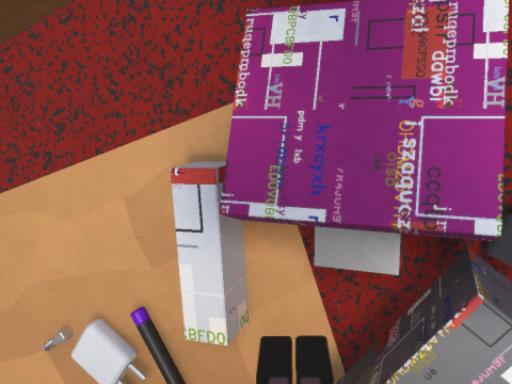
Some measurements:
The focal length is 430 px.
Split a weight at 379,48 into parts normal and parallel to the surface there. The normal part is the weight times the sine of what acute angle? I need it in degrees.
69

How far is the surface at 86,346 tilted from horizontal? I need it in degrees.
0

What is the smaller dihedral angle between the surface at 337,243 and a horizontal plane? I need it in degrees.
0

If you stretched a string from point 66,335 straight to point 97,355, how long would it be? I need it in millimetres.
38

